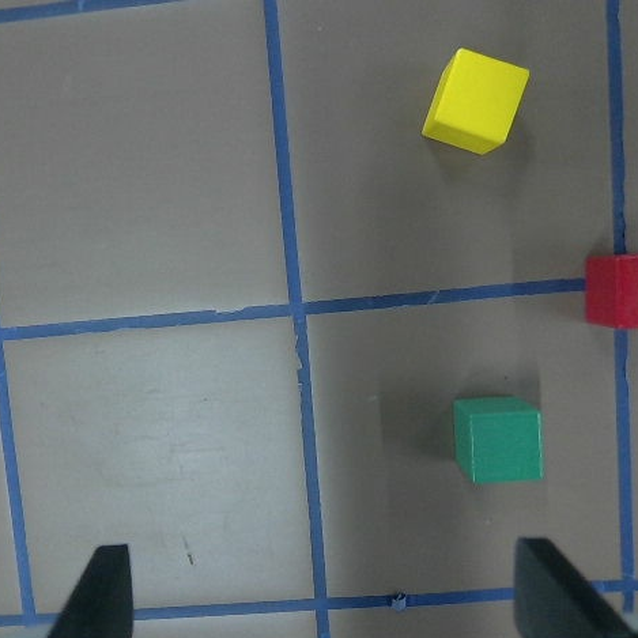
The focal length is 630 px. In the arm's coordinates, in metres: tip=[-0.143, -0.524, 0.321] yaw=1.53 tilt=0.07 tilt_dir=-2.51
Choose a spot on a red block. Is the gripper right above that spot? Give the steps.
Red block: pixel (635, 291)
Where the gripper would land: (306, 376)
Gap right in the picture: about 0.220 m
Gap up in the picture: about 0.062 m
Picture right, in the arm's axes = (cos(yaw), sin(yaw)) = (cos(1.53), sin(1.53)) = (0.041, 0.999)
Picture up, in the arm's axes = (-sin(yaw), cos(yaw)) = (-0.999, 0.041)
Move = gap right * picture right + gap up * picture up = 0.220 * (0.041, 0.999) + 0.062 * (-0.999, 0.041) = (-0.053, 0.222) m
Goal = tip + move = (-0.143, -0.524) + (-0.053, 0.222) = (-0.196, -0.302) m
Length of the move = sqrt((-0.053)^2 + 0.222^2) = 0.228 m
Lined up (within 0.02 m)? 0.228 >= 0.02, so no
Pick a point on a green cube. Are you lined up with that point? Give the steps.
Green cube: pixel (499, 435)
Where the gripper would land: (306, 376)
Gap right in the picture: about 0.133 m
Gap up in the picture: about -0.037 m
Picture right, in the arm's axes = (cos(yaw), sin(yaw)) = (cos(1.53), sin(1.53)) = (0.041, 0.999)
Picture up, in the arm's axes = (-sin(yaw), cos(yaw)) = (-0.999, 0.041)
Move = gap right * picture right + gap up * picture up = 0.133 * (0.041, 0.999) + (-0.037) * (-0.999, 0.041) = (0.042, 0.131) m
Goal = tip + move = (-0.143, -0.524) + (0.042, 0.131) = (-0.101, -0.393) m
Length of the move = sqrt(0.042^2 + 0.131^2) = 0.138 m
Lined up (within 0.02 m)? 0.138 >= 0.02, so no
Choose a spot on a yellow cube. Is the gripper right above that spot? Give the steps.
Yellow cube: pixel (478, 94)
Where the gripper would land: (306, 376)
Gap right in the picture: about 0.114 m
Gap up in the picture: about 0.192 m
Picture right, in the arm's axes = (cos(yaw), sin(yaw)) = (cos(1.53), sin(1.53)) = (0.041, 0.999)
Picture up, in the arm's axes = (-sin(yaw), cos(yaw)) = (-0.999, 0.041)
Move = gap right * picture right + gap up * picture up = 0.114 * (0.041, 0.999) + 0.192 * (-0.999, 0.041) = (-0.187, 0.122) m
Goal = tip + move = (-0.143, -0.524) + (-0.187, 0.122) = (-0.330, -0.402) m
Length of the move = sqrt((-0.187)^2 + 0.122^2) = 0.223 m
Lined up (within 0.02 m)? 0.223 >= 0.02, so no
